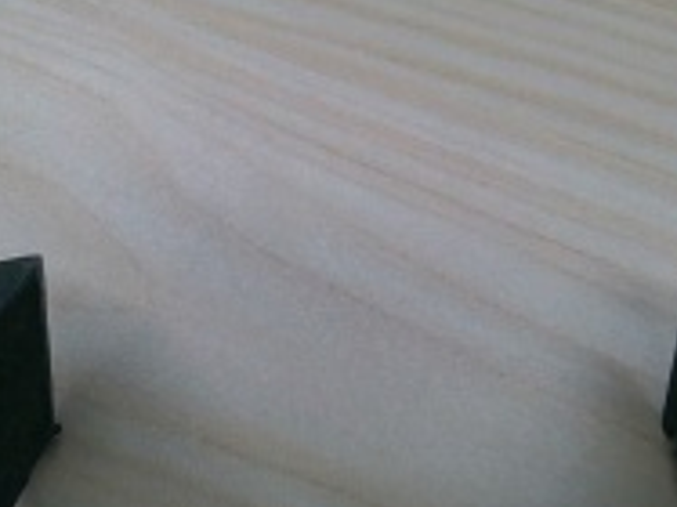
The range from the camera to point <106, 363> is 104 mm.
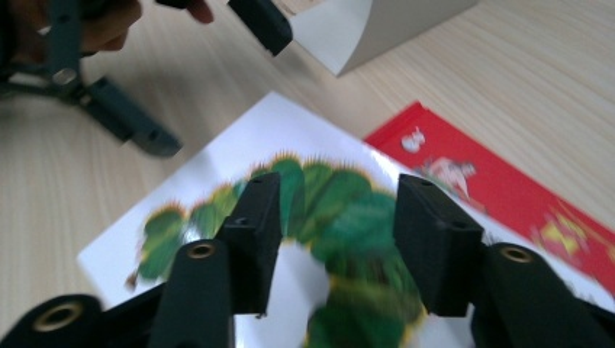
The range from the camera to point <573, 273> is 127 mm.
